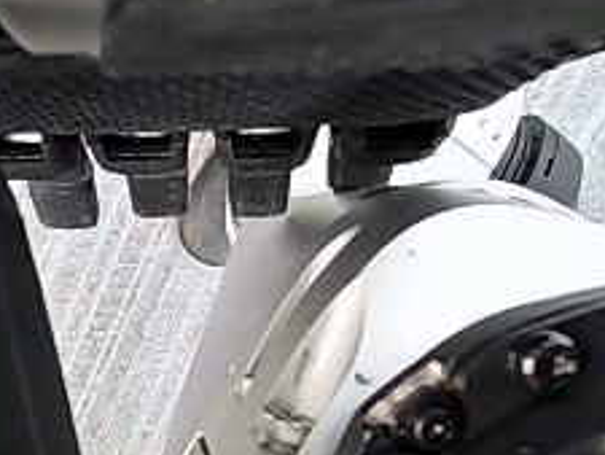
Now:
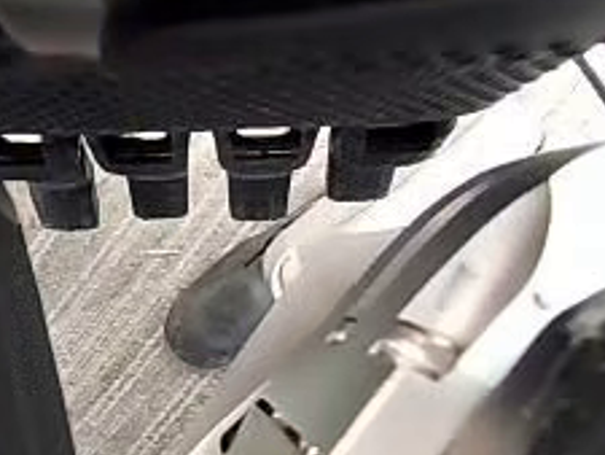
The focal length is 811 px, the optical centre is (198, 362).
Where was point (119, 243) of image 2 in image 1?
out of view
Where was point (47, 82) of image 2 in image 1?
on the gripper
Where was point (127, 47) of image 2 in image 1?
on the gripper
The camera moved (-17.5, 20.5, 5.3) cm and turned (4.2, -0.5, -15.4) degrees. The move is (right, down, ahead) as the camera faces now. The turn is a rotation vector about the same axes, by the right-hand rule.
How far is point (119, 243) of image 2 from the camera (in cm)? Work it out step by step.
Same point in image 1: out of view, so can't triangulate
Depth by eye: about 62.2 cm
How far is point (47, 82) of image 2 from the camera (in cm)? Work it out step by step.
Same point in image 1: it moves with the camera, so can't triangulate
Depth by eye: about 7.0 cm
